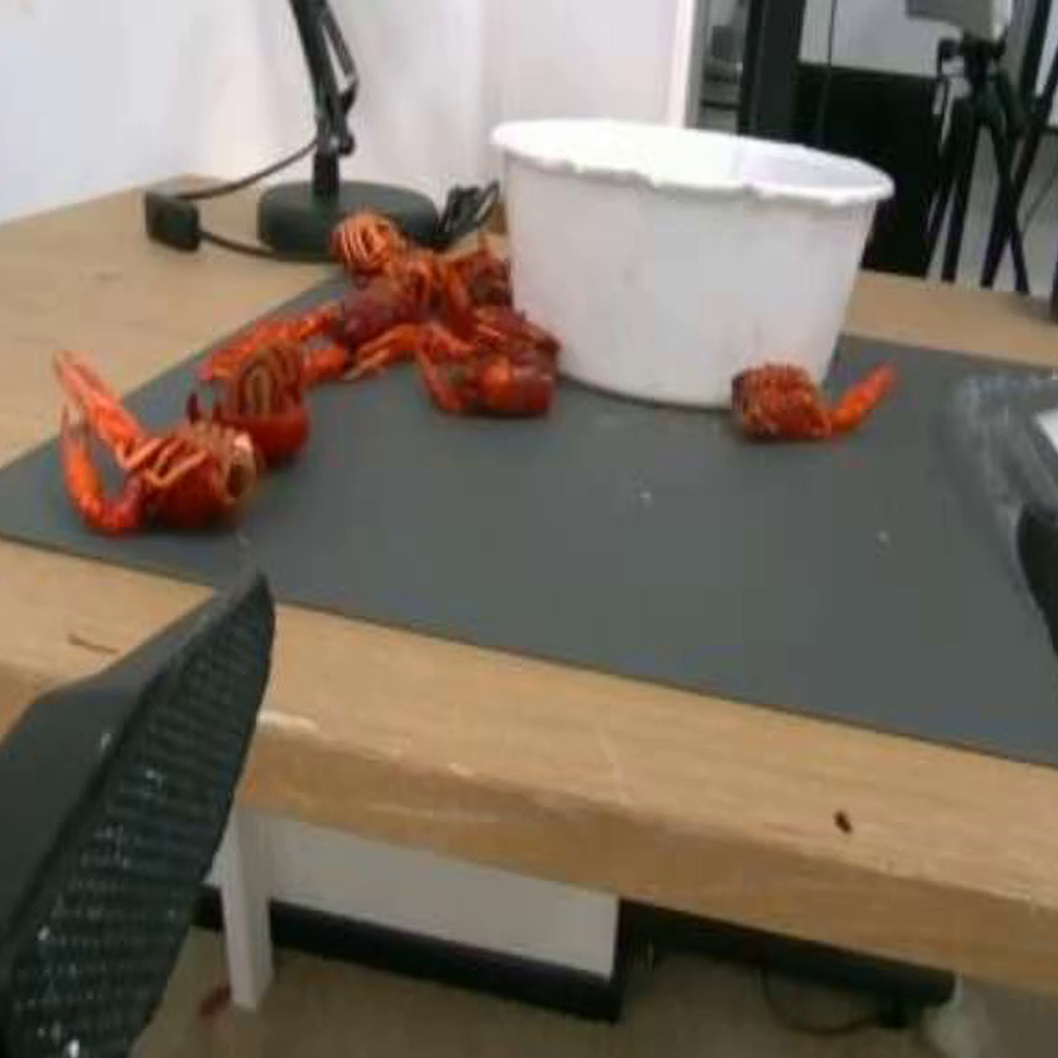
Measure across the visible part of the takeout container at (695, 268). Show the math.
Real size ≈ 18.0 cm
Edge pixels: (512, 240), (850, 292)
Size in pixels = sqrt((850 - 512)^2 + (292 - 240)^2) = 342 px
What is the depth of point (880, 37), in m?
2.49
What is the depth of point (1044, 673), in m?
0.30
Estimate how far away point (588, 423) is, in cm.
44.5
